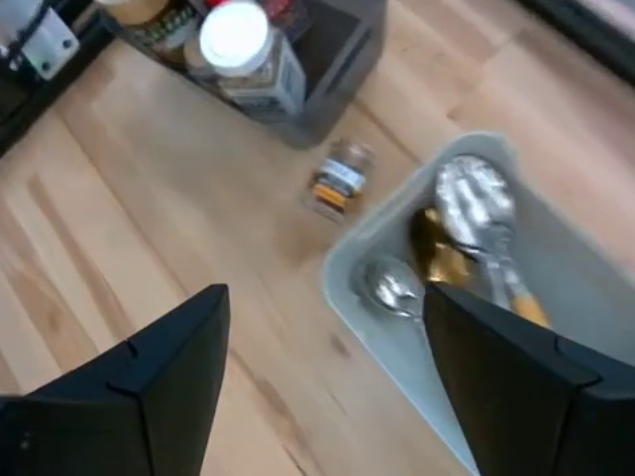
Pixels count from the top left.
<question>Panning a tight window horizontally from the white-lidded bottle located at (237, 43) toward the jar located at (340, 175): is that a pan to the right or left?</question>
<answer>right</answer>
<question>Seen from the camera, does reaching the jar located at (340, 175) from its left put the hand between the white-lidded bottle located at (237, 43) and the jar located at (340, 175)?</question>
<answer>yes</answer>
